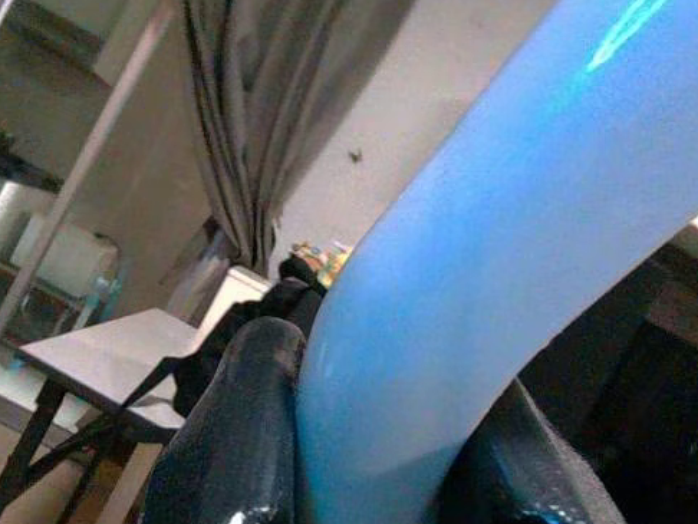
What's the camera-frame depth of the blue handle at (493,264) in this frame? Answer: 6.0 centimeters
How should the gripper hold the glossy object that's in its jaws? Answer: Keep a firm, even grip on it, as the smooth surface could slip.
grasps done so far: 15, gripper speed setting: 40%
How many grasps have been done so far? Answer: 15 grasps
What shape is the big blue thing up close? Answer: It's a long, smooth, rounded bar that bends near its lower end.
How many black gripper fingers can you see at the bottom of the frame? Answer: There are two, one on each side.
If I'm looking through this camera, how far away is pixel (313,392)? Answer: 6.3 centimeters
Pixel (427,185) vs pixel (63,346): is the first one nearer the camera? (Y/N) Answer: Y
